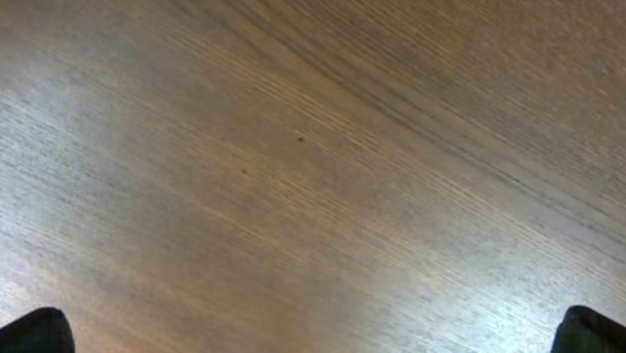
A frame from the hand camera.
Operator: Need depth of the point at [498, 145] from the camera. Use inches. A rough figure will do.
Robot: Around 10 inches
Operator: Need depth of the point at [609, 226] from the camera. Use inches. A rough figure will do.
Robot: Around 11 inches
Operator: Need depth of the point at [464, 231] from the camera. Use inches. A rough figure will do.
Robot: Around 11 inches
